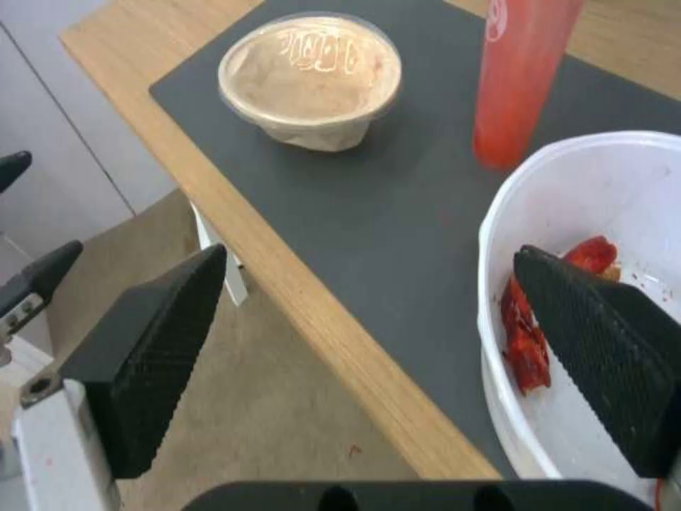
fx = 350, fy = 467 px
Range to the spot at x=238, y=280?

about 1206 mm

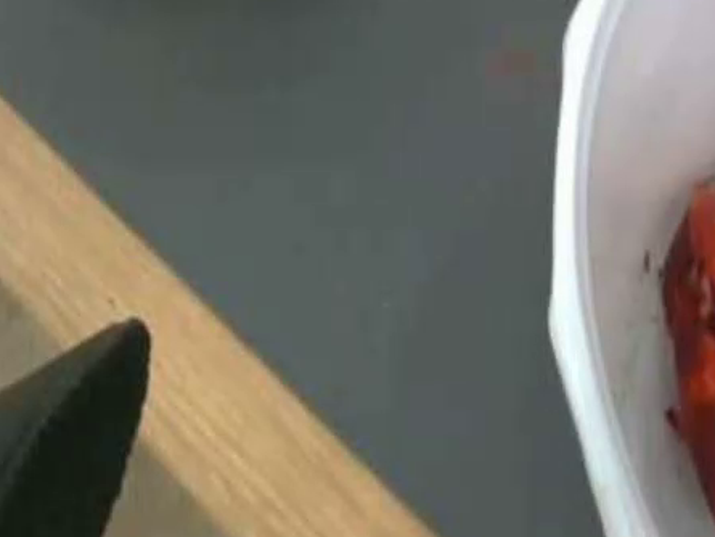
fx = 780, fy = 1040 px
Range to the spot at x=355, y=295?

about 257 mm

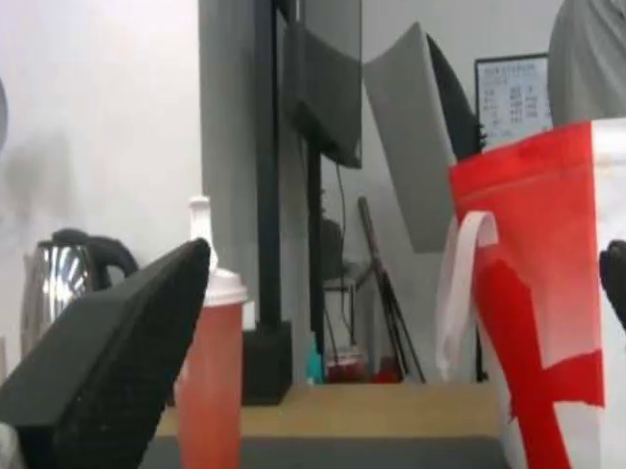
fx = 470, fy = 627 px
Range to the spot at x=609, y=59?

about 953 mm

